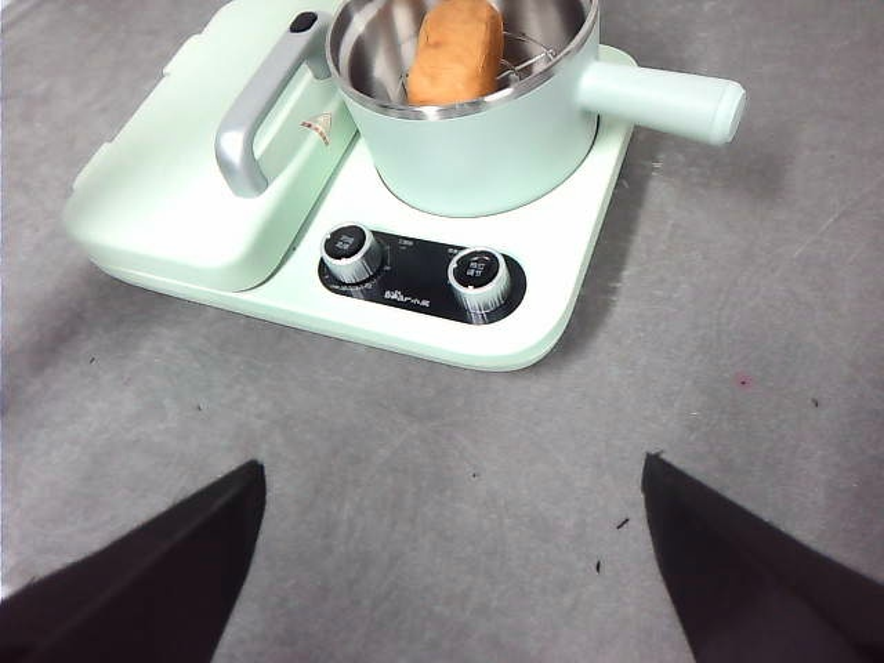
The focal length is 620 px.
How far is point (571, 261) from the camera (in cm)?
35.9
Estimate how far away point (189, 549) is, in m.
0.09
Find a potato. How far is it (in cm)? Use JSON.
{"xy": [453, 51], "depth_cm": 35.2}
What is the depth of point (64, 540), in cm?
39.8
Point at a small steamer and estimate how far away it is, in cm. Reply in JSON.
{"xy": [470, 140], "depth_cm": 33.6}
